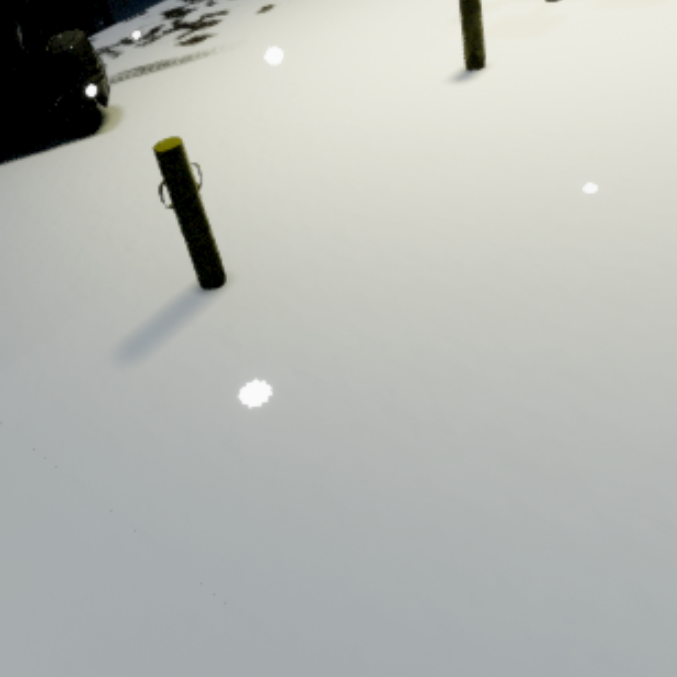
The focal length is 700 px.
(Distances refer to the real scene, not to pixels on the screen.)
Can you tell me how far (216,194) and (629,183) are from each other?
3455 mm

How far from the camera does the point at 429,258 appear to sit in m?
4.95

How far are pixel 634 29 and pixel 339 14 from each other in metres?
4.68

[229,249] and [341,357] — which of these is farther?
[229,249]

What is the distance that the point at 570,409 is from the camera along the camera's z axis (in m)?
3.80

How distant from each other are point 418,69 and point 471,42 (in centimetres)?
70

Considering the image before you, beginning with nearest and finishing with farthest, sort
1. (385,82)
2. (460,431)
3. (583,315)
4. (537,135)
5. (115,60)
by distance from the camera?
1. (460,431)
2. (583,315)
3. (537,135)
4. (385,82)
5. (115,60)

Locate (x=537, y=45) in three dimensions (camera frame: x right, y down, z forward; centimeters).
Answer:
(206, -312, 751)

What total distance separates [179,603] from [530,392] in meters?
2.01

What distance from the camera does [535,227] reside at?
5.01m

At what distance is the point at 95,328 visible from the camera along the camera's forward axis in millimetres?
4981

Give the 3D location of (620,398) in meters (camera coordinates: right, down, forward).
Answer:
(1.33, 0.25, 3.81)

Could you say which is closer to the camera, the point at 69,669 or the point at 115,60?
the point at 69,669

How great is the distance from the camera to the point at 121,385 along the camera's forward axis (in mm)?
4457

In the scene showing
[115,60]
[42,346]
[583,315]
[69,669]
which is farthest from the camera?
[115,60]

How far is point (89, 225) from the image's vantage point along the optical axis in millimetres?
6599

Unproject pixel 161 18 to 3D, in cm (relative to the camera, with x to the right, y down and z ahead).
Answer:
(-349, -640, 1294)

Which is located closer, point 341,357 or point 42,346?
point 341,357

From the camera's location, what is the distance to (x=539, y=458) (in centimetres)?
361

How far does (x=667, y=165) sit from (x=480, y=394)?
2570 mm

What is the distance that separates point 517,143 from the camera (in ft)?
19.5

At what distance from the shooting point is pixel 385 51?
874 cm

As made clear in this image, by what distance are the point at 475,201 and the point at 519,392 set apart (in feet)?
6.45
